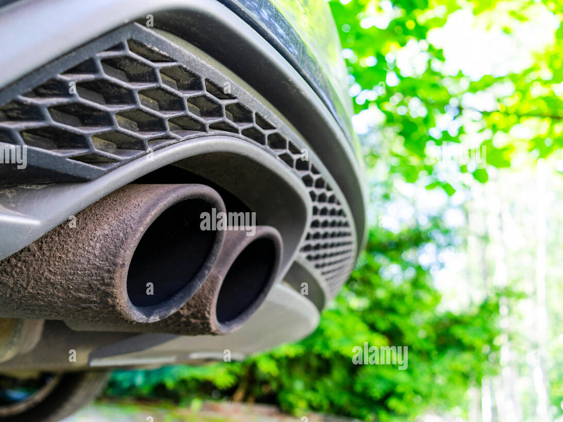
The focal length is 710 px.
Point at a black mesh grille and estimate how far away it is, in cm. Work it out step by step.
Position in the image: (151, 118)
Edges: (7, 88), (335, 185)
Size in pixels = √((335 − 7)² + (185 − 88)²) = 342 px
Real size ≈ 23.7 cm
Distance from the camera = focal length × real size / size in pixels = 710 × 23.7 / 342 = 49.2 cm
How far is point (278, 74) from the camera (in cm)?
53.8
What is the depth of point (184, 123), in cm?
51.6
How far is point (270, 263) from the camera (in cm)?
62.2
